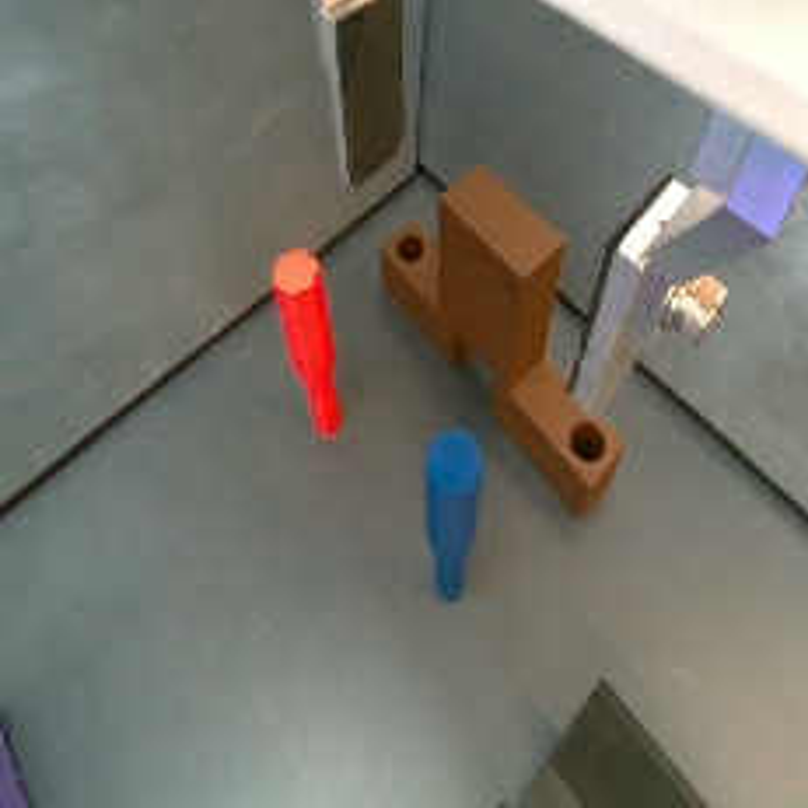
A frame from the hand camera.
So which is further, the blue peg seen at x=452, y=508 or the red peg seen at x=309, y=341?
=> The red peg
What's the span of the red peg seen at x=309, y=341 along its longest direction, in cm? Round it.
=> 10 cm
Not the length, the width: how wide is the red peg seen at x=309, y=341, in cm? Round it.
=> 2 cm
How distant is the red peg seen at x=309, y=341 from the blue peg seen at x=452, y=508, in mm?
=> 105 mm
